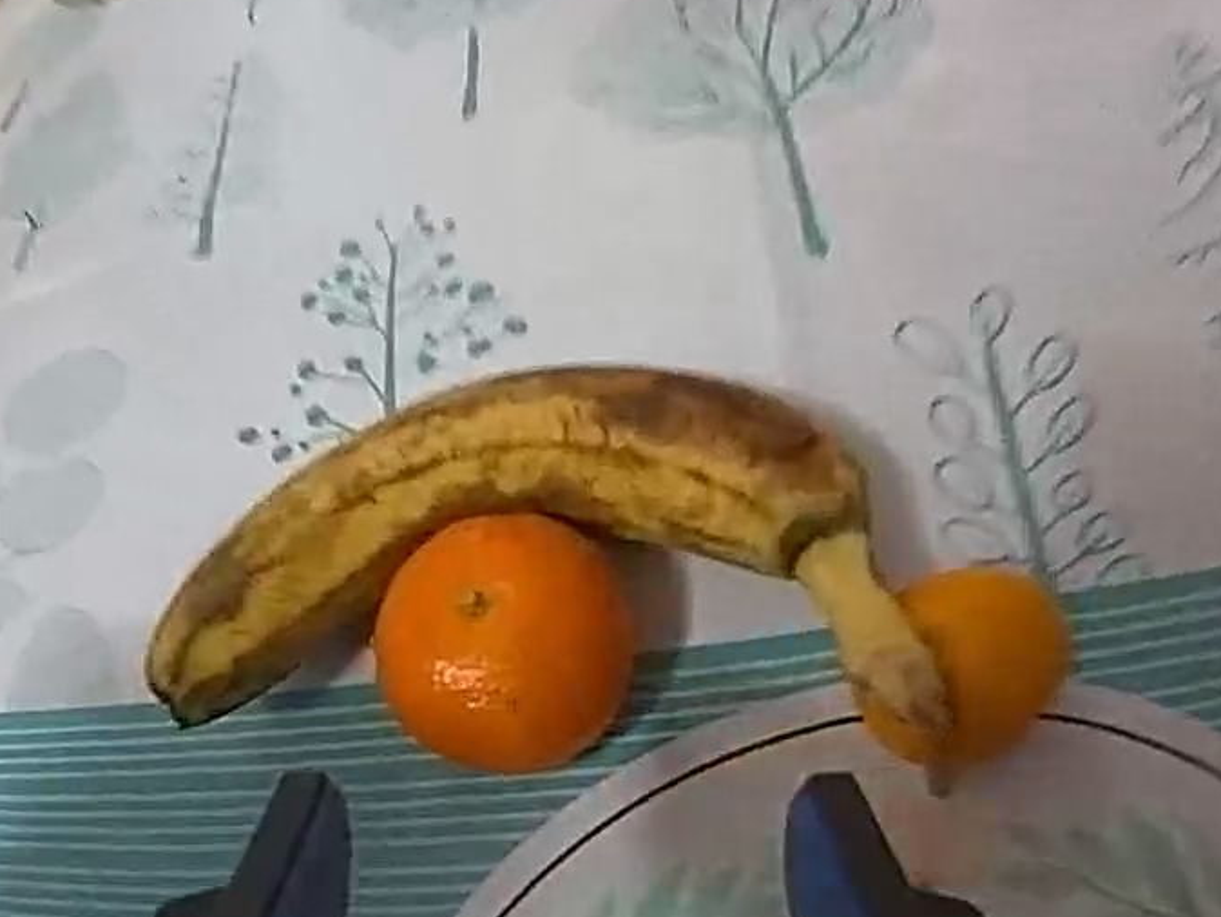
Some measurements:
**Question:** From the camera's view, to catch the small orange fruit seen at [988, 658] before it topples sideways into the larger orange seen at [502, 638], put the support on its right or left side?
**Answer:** Left.

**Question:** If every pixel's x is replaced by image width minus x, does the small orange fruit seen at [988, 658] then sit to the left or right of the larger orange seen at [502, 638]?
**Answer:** Left.

